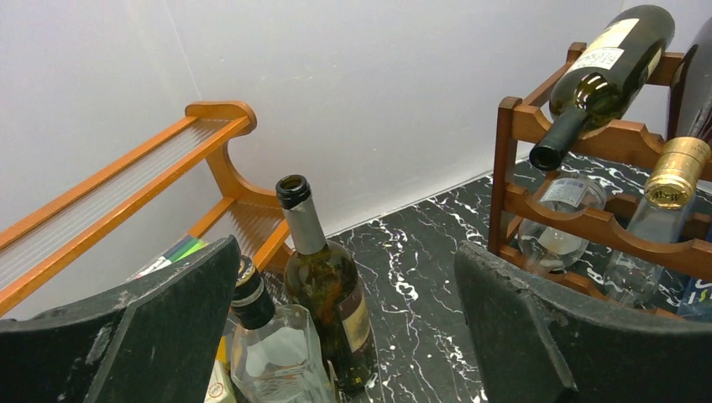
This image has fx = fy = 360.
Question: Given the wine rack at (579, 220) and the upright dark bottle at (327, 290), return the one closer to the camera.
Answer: upright dark bottle

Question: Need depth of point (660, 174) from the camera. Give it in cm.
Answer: 27.3

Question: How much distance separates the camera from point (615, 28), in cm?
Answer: 41.4

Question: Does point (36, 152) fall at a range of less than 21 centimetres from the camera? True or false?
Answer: False

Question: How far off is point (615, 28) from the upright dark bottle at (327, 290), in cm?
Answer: 44.0

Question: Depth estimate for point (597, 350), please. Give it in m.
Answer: 0.064

